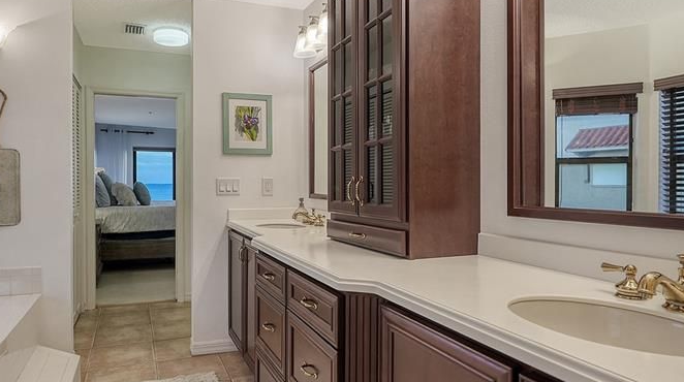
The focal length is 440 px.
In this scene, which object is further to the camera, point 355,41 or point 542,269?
point 355,41

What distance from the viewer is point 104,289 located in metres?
4.42

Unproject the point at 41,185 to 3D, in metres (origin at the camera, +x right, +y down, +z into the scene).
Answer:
(-1.94, -0.04, 2.60)

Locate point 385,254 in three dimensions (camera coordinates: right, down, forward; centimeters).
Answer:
(15, 24, 166)

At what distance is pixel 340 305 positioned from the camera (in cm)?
129

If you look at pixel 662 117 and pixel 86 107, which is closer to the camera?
pixel 662 117

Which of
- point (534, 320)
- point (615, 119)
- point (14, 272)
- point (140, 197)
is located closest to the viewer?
point (534, 320)

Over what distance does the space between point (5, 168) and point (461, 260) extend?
268 centimetres

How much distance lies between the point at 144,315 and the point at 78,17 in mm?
2520

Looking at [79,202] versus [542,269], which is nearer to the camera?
[542,269]

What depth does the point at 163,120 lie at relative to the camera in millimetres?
8190

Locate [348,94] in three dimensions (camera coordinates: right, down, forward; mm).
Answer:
(17, -417, 1919)

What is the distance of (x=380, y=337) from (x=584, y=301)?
1.60 ft

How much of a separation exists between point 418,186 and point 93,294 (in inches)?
138

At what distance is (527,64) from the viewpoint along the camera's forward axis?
5.11ft

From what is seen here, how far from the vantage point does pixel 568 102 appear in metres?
1.45

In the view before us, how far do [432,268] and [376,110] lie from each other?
0.66 meters

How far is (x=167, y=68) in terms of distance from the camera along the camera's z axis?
4.05 m

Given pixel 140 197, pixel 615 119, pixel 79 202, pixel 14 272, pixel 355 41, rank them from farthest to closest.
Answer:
pixel 140 197 → pixel 79 202 → pixel 14 272 → pixel 355 41 → pixel 615 119

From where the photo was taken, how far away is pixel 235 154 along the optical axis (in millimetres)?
3097

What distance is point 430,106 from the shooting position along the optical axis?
5.29ft

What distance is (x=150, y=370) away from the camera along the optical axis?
8.62ft

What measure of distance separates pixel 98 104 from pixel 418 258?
21.9 ft
